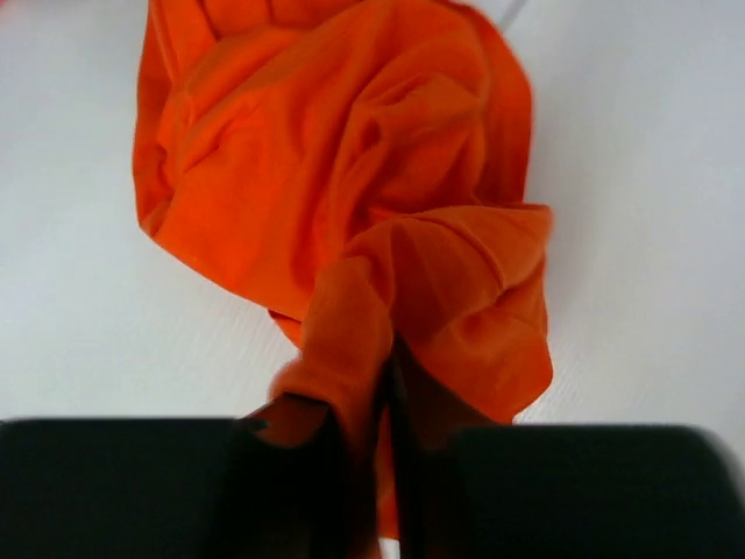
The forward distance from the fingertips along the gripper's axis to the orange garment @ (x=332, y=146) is 11.8 centimetres.
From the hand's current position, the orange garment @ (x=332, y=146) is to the left.
